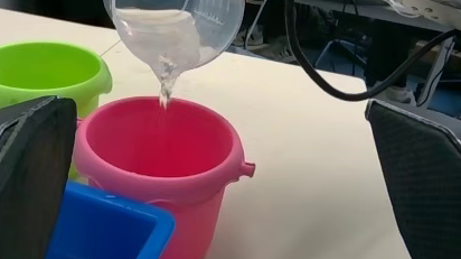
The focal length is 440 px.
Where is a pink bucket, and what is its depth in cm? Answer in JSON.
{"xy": [172, 159], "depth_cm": 37.1}
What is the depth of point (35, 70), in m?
0.442
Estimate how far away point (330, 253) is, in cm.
36.2
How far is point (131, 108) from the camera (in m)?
0.353
